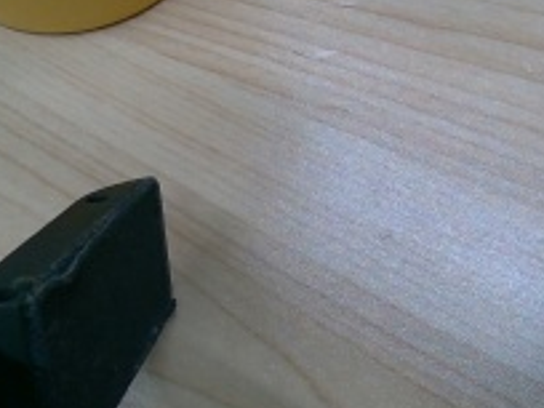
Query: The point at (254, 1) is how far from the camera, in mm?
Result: Roughly 133 mm.
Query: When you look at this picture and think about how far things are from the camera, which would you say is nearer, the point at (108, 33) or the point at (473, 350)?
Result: The point at (473, 350).
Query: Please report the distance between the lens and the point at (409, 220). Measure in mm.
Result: Roughly 106 mm.
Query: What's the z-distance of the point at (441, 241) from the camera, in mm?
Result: Roughly 103 mm.
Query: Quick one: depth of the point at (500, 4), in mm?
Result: Roughly 125 mm.
